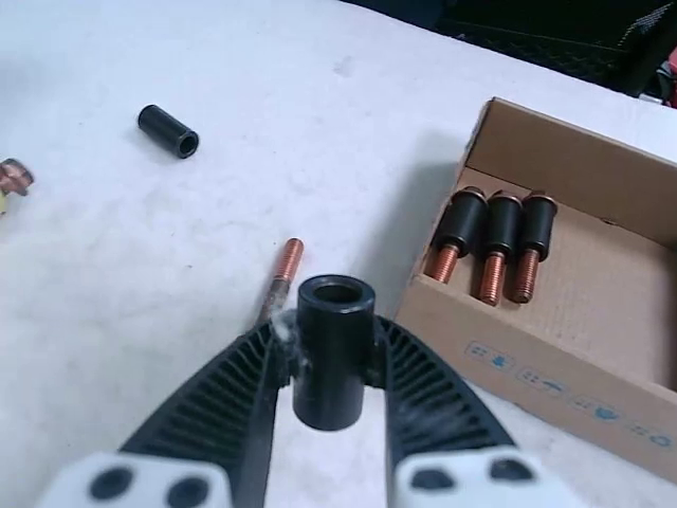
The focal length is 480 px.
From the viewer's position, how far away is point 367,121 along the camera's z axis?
30.5cm

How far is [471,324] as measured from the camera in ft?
0.588

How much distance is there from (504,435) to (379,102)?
26.7 cm

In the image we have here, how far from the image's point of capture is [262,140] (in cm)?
28.4

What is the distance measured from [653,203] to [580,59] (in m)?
0.359

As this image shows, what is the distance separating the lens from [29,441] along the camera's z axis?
0.174 meters

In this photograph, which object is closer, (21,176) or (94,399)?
(94,399)

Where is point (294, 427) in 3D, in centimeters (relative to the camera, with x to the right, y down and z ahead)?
(-2.2, 6.8, 19.0)

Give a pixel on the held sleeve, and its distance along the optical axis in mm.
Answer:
[335, 370], 119 mm

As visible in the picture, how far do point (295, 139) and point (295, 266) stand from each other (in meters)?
0.096

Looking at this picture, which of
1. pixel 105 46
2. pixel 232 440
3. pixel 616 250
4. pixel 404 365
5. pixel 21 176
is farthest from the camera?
pixel 105 46

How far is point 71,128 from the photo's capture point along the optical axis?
0.274 m

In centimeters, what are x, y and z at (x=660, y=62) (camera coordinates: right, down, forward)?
(34.2, -21.0, 52.3)

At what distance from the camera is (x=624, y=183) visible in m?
0.254

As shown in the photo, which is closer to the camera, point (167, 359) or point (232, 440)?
point (232, 440)

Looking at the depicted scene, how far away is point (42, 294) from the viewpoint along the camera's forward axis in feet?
0.691

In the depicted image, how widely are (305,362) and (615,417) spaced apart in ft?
0.427

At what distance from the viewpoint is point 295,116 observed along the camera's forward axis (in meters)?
0.300
